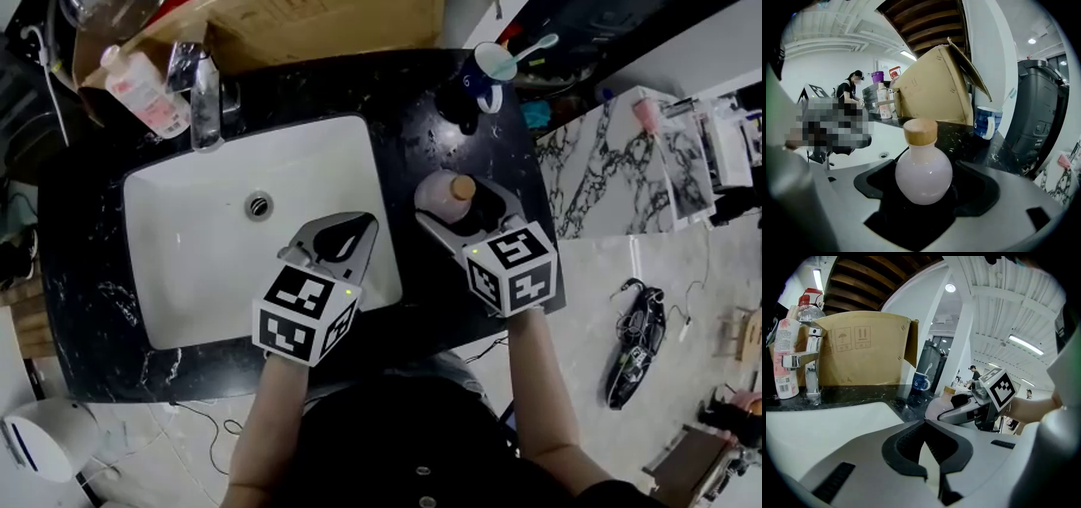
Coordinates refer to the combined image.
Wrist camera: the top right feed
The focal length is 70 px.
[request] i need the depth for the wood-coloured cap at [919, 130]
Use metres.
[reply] It's 0.049 metres away.
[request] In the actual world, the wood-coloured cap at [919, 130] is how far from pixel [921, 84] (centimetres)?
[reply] Looks like 29.3 centimetres.
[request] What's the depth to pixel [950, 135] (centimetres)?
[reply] Maybe 23.5 centimetres.
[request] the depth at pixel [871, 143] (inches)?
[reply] Somewhere near 8.6 inches.
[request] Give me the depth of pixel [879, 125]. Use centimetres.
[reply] 35.8 centimetres from the camera.
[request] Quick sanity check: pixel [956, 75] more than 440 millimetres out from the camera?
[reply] no
